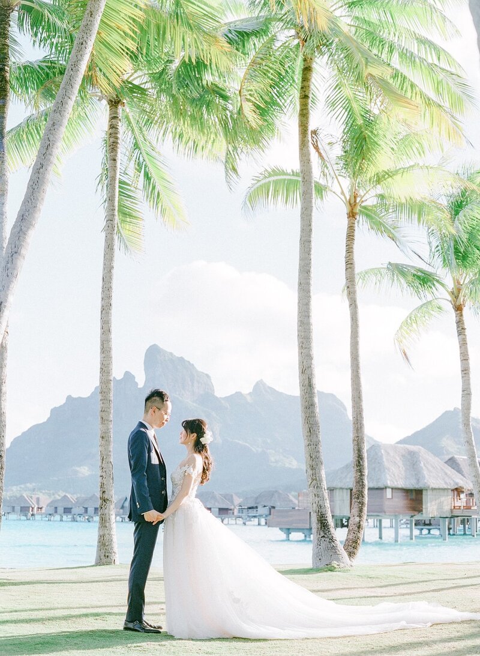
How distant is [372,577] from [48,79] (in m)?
10.4

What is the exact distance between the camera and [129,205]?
657 inches

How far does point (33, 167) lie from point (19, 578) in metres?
6.42

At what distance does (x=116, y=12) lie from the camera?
9.81 m

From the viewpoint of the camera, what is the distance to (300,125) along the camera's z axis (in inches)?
545

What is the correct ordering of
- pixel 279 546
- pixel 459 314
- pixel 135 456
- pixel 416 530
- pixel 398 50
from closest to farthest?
pixel 135 456 → pixel 398 50 → pixel 459 314 → pixel 279 546 → pixel 416 530

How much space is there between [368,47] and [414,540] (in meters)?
41.1

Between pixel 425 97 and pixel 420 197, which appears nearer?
pixel 425 97

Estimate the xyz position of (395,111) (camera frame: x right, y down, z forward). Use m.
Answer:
(2.45, -3.41, 11.70)

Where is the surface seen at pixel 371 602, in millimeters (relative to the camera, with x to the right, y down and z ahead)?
(1465, 3047, 8266)

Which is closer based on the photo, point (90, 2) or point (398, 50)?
point (90, 2)

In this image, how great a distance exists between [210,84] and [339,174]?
4.02 meters

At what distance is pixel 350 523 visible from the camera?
47.9 feet

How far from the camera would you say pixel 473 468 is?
66.0ft

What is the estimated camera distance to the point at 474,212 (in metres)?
18.5

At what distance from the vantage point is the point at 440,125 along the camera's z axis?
12320 mm

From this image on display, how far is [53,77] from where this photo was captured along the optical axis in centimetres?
1364

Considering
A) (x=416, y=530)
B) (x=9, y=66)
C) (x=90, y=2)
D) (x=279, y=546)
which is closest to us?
(x=90, y=2)

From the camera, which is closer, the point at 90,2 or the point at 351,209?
the point at 90,2

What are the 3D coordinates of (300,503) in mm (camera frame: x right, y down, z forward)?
(4316, 12438, 52656)

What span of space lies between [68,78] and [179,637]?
19.5 feet

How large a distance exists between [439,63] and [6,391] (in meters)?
10.3

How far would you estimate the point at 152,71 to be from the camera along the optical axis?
14.3m
